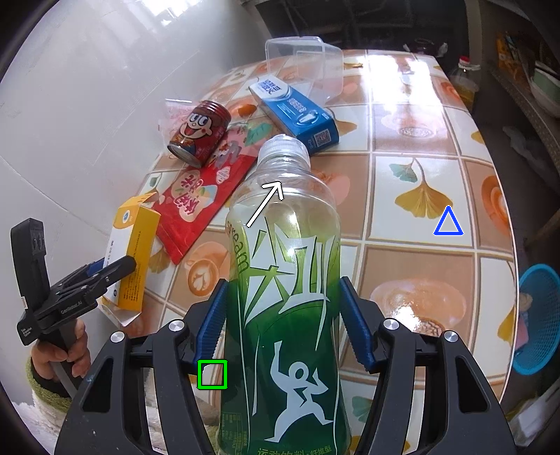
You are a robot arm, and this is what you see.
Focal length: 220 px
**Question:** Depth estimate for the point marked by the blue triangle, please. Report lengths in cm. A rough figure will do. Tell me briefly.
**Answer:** Around 14cm.

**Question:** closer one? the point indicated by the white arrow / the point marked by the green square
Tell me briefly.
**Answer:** Going with the point indicated by the white arrow.

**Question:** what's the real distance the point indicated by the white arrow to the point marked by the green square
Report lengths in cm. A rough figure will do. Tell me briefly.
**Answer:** About 17cm apart.

